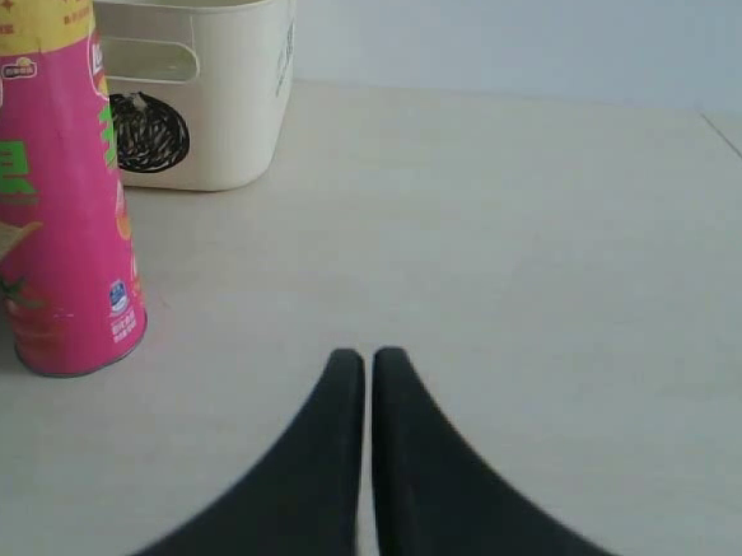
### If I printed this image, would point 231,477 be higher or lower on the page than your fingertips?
lower

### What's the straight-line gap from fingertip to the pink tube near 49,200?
20.5 centimetres

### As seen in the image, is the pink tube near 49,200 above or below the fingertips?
above

